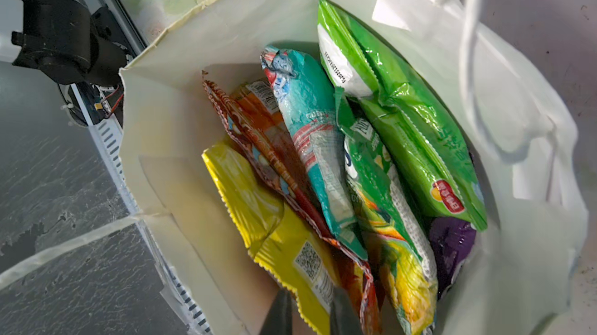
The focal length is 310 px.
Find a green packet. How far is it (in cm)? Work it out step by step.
Pixel: (414, 125)
Edge pixels: (377, 130), (432, 92)
Size in the image = √((432 − 377)² + (130 − 92)²) = 67 px
Physical size ≈ 4.2 cm
Depth = focal length × physical size ÷ size in the image = 310 × 4.2 ÷ 67 = 19.4 cm
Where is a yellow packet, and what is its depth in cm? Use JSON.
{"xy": [285, 248], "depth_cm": 16.4}
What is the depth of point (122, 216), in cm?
43.7
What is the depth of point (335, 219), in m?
0.19
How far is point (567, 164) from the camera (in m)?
0.11
